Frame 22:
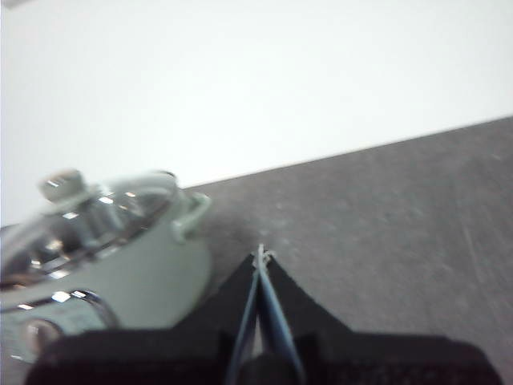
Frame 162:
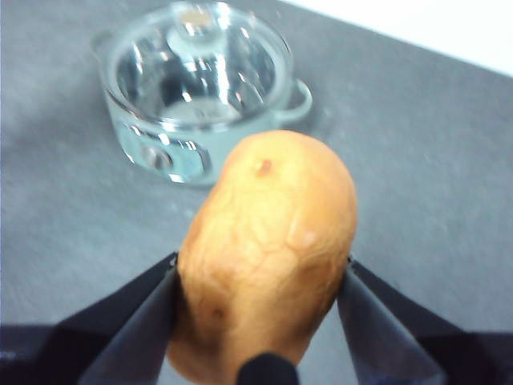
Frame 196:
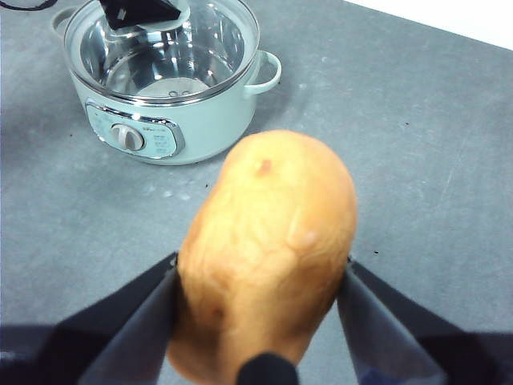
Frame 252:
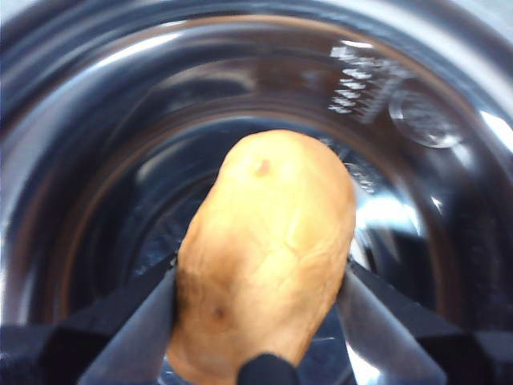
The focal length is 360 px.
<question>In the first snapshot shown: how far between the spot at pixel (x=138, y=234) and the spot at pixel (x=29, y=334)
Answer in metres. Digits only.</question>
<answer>0.13</answer>
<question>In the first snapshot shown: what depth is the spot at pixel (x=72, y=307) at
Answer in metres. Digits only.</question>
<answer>0.33</answer>
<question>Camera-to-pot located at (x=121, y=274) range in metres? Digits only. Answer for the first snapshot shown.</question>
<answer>0.35</answer>
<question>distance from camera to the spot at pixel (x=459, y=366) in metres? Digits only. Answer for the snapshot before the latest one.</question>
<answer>0.07</answer>
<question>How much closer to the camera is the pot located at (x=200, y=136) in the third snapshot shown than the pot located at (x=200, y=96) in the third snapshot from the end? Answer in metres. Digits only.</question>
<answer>0.14</answer>
